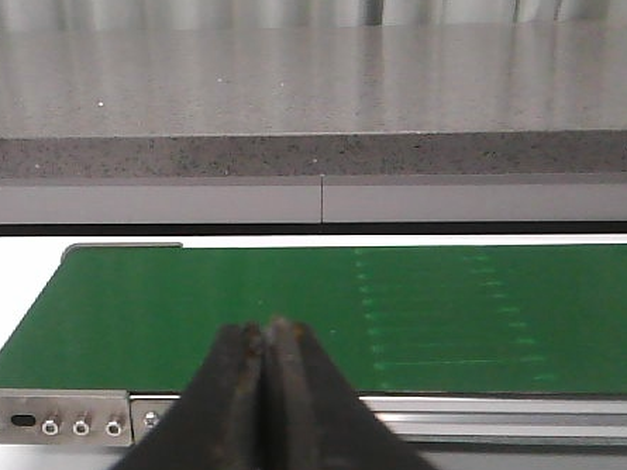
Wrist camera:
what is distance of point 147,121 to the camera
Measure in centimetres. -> about 62.4 cm
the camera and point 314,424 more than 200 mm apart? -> nope
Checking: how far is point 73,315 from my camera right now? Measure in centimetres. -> about 37.3 cm
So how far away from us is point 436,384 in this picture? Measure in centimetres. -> about 31.9 cm
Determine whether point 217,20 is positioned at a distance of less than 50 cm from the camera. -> nope
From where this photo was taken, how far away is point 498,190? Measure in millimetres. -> about 624 mm
